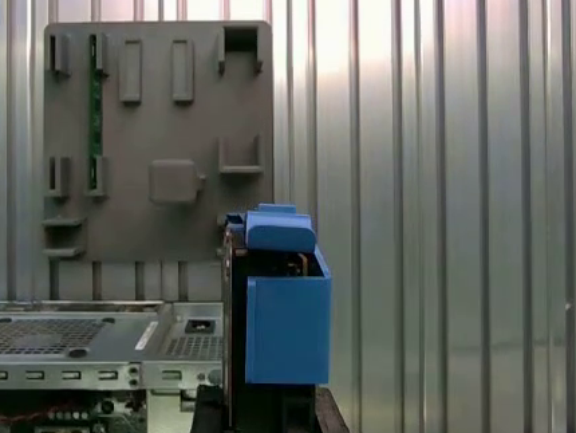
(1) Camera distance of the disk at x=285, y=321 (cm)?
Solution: 12.4 centimeters
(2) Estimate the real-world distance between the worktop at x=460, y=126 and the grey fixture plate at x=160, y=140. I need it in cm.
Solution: 27.6 centimeters
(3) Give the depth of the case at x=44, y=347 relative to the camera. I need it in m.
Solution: 0.331 meters
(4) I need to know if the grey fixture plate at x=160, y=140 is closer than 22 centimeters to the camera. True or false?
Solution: False
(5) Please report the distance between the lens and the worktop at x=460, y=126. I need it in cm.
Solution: 50.3 centimeters
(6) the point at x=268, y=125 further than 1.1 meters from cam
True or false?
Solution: False
